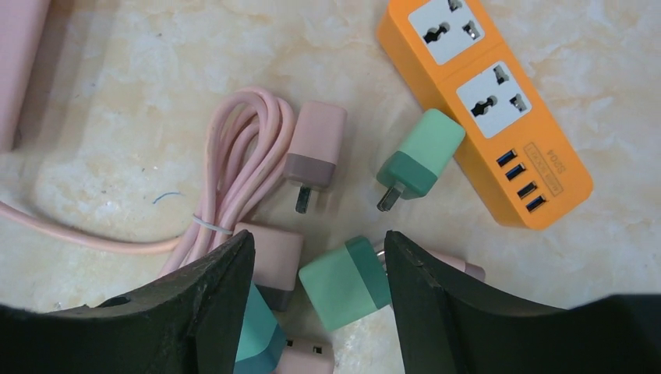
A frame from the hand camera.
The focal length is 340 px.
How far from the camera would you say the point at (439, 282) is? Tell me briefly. I'd estimate 8.6 cm.
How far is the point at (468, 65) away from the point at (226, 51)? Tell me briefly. Looks like 15.4 cm.
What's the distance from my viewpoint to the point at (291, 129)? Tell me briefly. About 20.1 cm.
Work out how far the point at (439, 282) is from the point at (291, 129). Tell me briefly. Estimated: 13.9 cm.
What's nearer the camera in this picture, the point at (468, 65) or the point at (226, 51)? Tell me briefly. The point at (468, 65), by the look of it.
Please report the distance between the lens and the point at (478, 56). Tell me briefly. The camera is 19.1 cm from the point at (478, 56).
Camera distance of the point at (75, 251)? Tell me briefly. Approximately 21.4 cm.
